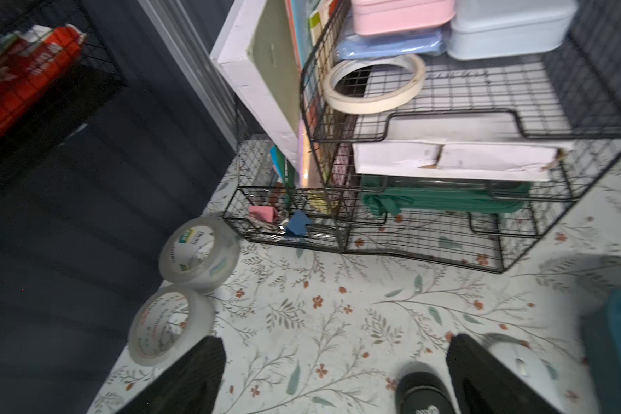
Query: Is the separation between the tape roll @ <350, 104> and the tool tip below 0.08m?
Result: No
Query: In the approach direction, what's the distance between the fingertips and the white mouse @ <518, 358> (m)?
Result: 0.100m
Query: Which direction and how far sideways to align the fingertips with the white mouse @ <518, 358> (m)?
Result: 0.204m to the right
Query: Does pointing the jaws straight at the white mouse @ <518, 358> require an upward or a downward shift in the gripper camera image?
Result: Down
